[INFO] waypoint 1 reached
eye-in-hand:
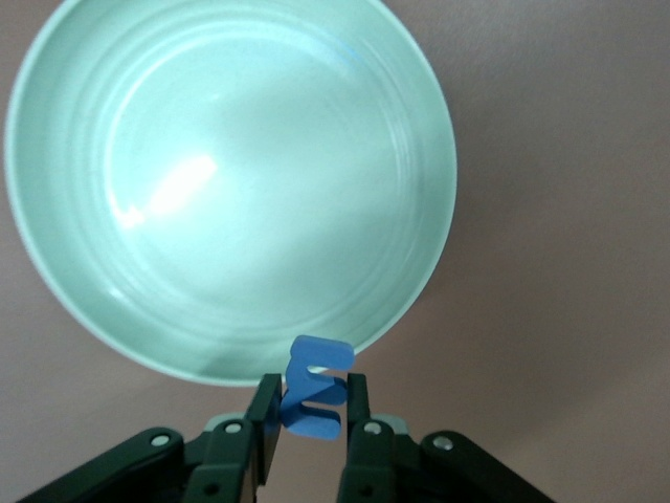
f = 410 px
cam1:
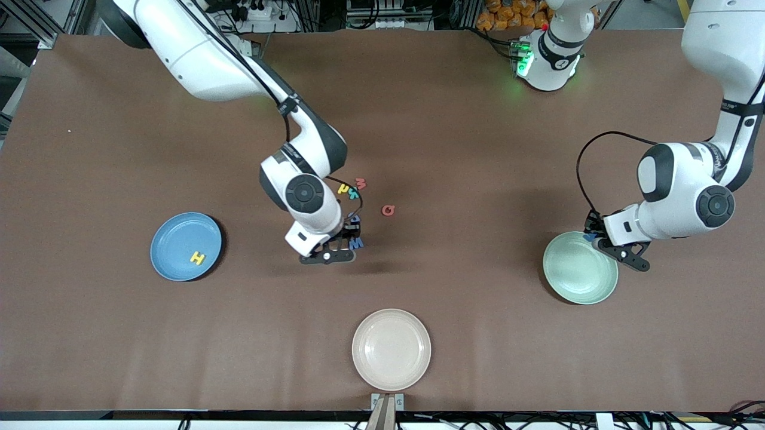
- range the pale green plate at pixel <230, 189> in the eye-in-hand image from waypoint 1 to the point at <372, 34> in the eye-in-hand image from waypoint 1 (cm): 9.9
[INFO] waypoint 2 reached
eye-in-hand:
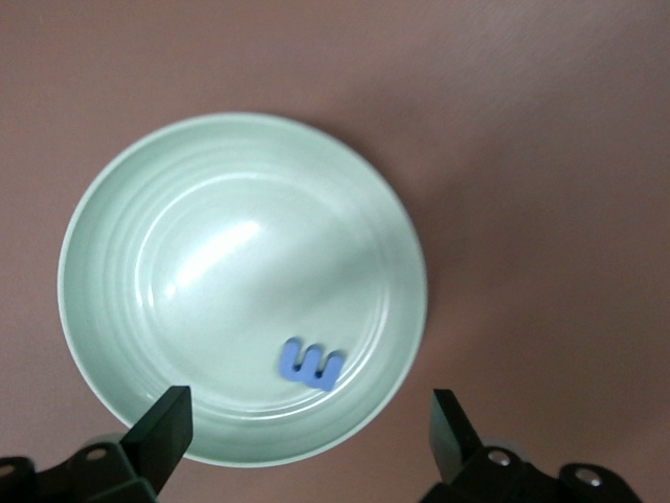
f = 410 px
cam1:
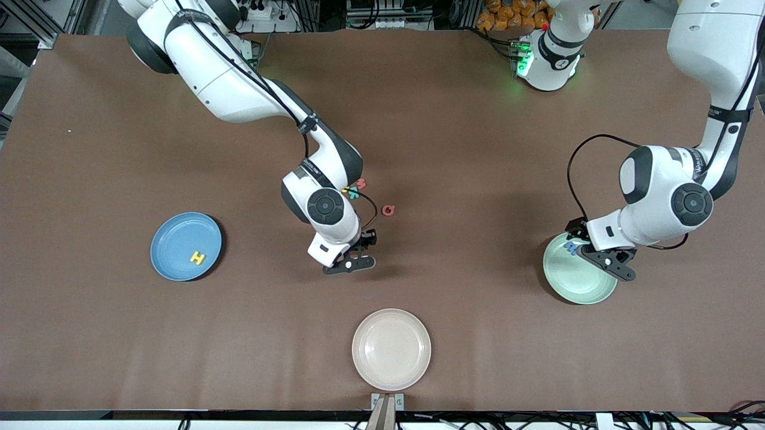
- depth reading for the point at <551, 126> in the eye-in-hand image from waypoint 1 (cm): 22.5
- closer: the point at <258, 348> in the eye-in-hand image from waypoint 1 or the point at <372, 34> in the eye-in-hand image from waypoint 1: point at <372, 34> in the eye-in-hand image from waypoint 1
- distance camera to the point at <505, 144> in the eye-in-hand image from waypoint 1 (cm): 22.4
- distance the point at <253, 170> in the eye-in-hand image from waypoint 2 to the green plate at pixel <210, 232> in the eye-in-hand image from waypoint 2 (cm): 4.4
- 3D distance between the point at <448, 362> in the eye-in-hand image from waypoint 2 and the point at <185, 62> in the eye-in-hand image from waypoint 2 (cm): 23.7
